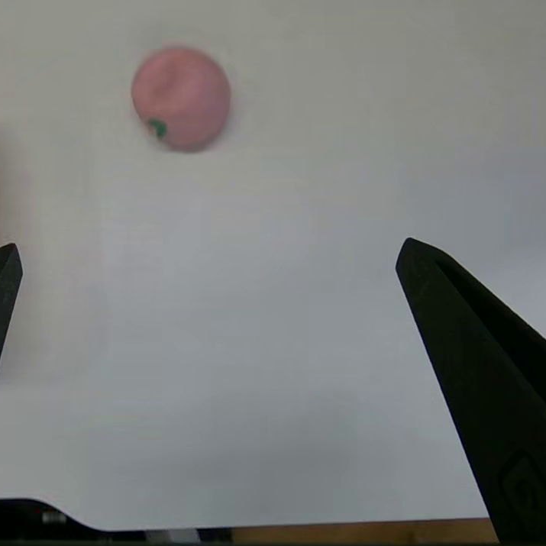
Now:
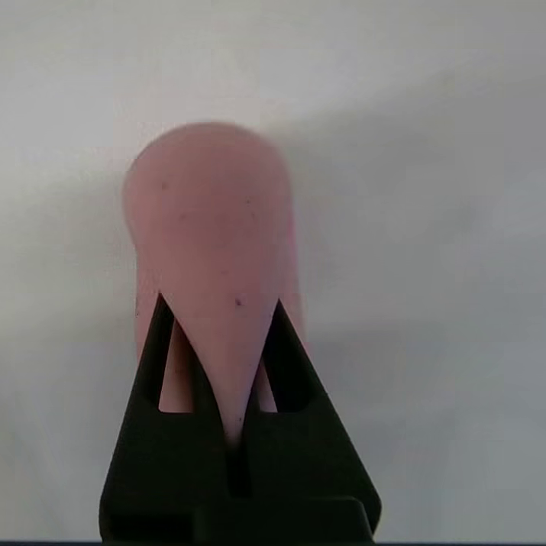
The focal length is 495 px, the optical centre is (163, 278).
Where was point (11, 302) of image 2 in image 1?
[75, 128]
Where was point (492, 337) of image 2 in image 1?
[312, 180]
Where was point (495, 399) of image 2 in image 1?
[312, 213]
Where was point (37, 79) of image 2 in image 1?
[113, 31]
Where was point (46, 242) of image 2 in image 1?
[99, 102]
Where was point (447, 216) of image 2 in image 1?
[294, 116]
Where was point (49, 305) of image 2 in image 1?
[93, 132]
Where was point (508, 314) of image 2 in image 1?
[322, 169]
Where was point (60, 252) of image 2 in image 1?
[104, 107]
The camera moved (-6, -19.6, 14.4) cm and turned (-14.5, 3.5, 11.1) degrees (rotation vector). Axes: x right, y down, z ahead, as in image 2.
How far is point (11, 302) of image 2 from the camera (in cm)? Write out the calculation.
Same point in image 1: (75, 128)
Lens distortion: small
With the camera's turn undone = (75, 128) rotated by (14.5, -3.5, -11.1) degrees = (-13, 0)
Parallax in y = 0 - 302 = -302 px
Pixels from centre = 0 - 278 = -278 px
Depth = (focal length · move down - pixels from centre · move ahead) / parallax = (495 · (-19.6) - (-278) · 14.4) / (-302) = (-9702 - (-4003.2)) / (-302) = -5698.8 / (-302) = 18.9 cm
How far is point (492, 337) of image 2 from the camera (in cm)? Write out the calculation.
Same point in image 1: (312, 180)
Lens distortion: small
With the camera's turn undone = (312, 180) rotated by (14.5, -3.5, -11.1) degrees = (256, 16)
Parallax in y = 16 - 337 = -321 px
Pixels from centre = 16 - 278 = -262 px
Depth = (focal length · move down - pixels from centre · move ahead) / parallax = (495 · (-19.6) - (-262) · 14.4) / (-321) = (-9702 - (-3772.8)) / (-321) = -5929.2 / (-321) = 18.5 cm
